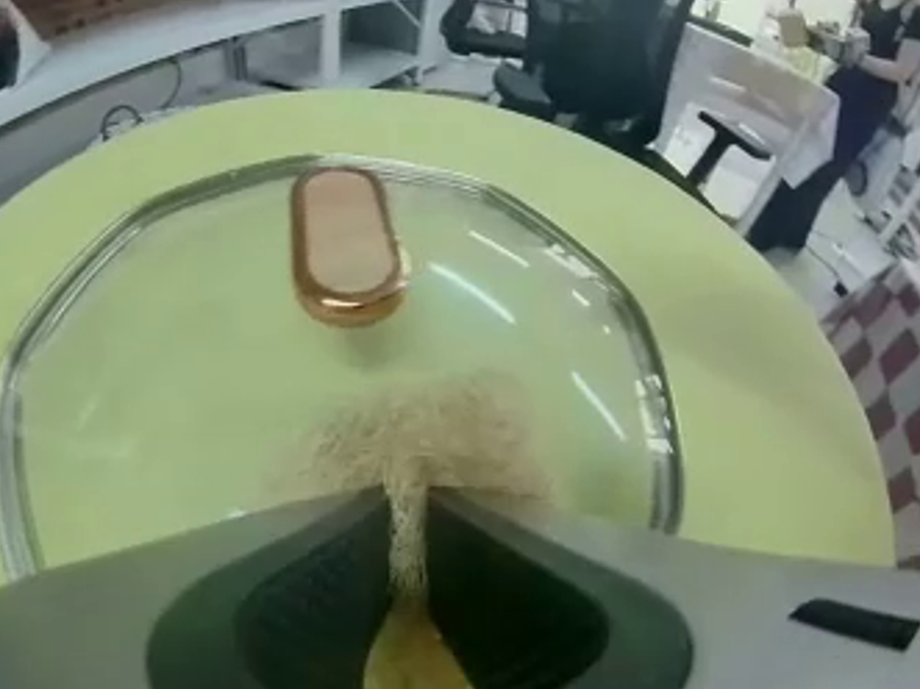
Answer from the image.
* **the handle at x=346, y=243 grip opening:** 3.3 centimeters
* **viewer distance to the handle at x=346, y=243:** 13.1 centimeters
